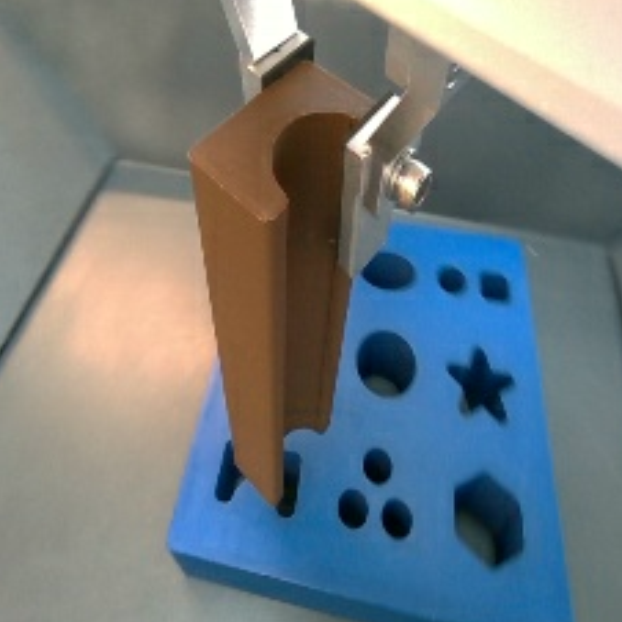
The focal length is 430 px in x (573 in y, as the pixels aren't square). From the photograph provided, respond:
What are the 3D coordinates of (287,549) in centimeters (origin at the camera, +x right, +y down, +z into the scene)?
(-1.4, 10.5, 25.4)

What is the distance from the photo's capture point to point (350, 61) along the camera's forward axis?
400mm

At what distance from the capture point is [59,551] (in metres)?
0.298

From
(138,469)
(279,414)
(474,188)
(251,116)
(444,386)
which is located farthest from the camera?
(474,188)

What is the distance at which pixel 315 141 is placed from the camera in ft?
0.418

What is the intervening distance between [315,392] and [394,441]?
10.5 cm

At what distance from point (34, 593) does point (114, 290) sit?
0.654 ft

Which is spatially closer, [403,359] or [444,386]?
[444,386]

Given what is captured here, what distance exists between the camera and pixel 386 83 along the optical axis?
40.1cm

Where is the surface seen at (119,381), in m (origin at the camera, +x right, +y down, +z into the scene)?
(-0.163, 0.045, 0.361)

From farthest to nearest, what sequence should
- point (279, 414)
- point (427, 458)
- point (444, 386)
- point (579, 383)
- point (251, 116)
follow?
point (579, 383)
point (444, 386)
point (427, 458)
point (279, 414)
point (251, 116)

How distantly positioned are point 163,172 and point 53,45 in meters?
0.147

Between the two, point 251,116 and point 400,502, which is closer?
point 251,116

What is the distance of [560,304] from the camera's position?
0.401 meters

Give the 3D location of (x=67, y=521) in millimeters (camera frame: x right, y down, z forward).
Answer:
(-178, 116, 308)

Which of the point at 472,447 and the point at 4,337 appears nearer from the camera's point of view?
the point at 472,447

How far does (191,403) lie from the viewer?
1.156 ft

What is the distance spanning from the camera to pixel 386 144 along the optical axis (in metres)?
0.111

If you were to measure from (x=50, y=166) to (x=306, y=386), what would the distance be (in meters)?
0.391

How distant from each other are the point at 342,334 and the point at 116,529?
0.229 metres

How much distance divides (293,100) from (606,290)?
40.2cm

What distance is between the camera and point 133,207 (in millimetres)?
459

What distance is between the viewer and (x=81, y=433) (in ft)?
1.112
